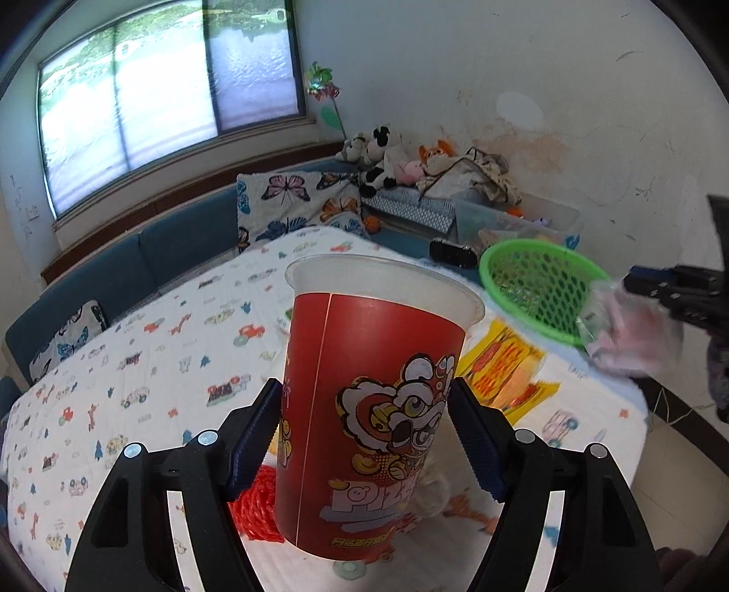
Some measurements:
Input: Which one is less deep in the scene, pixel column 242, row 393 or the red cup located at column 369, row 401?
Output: red cup located at column 369, row 401
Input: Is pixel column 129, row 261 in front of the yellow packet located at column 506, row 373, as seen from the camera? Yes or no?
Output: No
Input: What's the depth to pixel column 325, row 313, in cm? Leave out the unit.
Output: 9.0
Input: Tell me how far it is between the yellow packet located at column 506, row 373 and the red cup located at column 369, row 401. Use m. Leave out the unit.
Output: 0.161
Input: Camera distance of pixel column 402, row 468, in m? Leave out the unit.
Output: 0.087
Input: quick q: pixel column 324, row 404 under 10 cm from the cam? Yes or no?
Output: Yes
